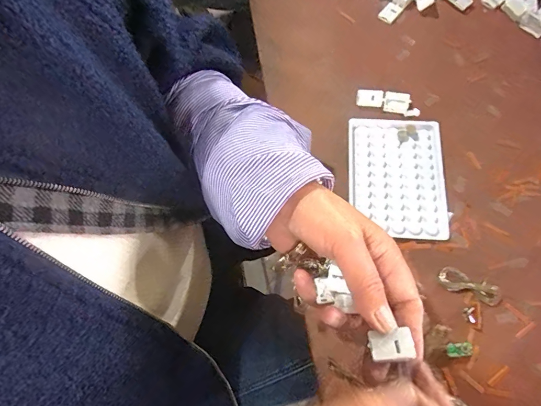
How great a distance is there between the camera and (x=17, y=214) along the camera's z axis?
0.218 m

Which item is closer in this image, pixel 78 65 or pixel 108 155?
pixel 78 65

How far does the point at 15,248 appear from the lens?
209 mm

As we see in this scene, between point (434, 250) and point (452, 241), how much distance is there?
0.022 metres

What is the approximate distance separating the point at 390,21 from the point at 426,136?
0.552 ft

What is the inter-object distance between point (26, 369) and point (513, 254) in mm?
393

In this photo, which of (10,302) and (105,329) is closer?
(10,302)

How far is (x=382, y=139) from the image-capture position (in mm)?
389

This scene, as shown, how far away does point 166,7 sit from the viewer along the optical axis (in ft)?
1.002

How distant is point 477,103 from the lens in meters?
0.402

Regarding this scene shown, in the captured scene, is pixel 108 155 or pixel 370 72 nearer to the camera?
pixel 108 155

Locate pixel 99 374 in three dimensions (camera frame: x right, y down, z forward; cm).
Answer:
(-11.3, 11.3, 24.1)

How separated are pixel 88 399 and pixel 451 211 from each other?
1.115ft

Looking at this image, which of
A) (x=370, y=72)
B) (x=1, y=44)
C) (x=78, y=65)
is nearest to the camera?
(x=1, y=44)

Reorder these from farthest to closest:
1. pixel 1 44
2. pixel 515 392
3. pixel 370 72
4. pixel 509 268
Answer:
pixel 370 72 > pixel 509 268 > pixel 515 392 > pixel 1 44

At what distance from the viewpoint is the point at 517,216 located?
0.360m

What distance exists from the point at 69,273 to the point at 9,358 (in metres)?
0.056

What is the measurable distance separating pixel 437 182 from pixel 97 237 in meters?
0.316

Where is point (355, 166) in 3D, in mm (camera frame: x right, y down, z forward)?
(88, -38, 380)

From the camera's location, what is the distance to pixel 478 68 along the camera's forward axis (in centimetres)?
42.0

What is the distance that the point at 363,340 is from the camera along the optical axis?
0.317 meters

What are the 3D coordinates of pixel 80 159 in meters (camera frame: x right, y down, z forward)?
(-0.125, -0.028, 0.240)

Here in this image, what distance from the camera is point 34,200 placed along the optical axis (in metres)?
0.227
